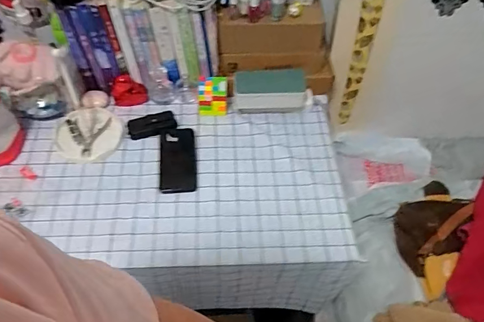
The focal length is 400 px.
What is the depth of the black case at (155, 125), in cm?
87.3
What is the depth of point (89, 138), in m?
0.845
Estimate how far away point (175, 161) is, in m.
0.829
